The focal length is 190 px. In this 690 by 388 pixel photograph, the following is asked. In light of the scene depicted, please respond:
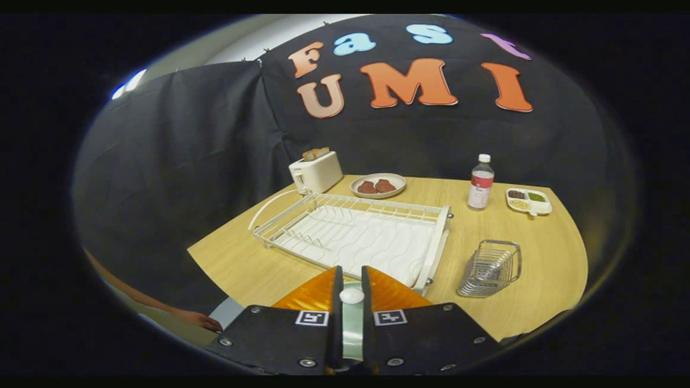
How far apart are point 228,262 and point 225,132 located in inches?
31.23

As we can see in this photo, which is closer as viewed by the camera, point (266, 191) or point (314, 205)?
point (314, 205)

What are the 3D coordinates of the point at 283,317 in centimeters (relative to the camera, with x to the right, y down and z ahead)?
(-2.8, 6.2, 6.6)

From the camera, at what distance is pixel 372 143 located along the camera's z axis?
2.520ft

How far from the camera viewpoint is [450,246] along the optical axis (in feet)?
1.163

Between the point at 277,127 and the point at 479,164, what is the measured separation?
1037 mm

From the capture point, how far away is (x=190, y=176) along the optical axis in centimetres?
76.4

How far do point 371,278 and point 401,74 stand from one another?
0.728 m

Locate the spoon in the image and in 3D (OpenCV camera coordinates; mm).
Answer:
(351, 296), at (4, 67, 97)

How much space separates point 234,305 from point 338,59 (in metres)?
1.740

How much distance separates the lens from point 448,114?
21.47 inches

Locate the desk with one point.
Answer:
(530, 266)

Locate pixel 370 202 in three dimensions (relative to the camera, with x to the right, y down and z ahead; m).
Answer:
(0.065, 0.024, 0.499)

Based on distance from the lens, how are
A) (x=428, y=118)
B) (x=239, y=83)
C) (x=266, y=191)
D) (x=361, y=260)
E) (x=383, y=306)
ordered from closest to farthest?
(x=383, y=306)
(x=361, y=260)
(x=428, y=118)
(x=239, y=83)
(x=266, y=191)

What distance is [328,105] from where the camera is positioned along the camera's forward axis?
783 mm

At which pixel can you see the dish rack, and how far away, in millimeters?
[352, 233], 466 millimeters

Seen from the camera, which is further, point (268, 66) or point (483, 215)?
point (268, 66)

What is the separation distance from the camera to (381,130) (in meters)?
0.718

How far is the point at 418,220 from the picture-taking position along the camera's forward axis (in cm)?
44.5

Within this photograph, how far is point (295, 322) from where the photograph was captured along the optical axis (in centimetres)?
6.3
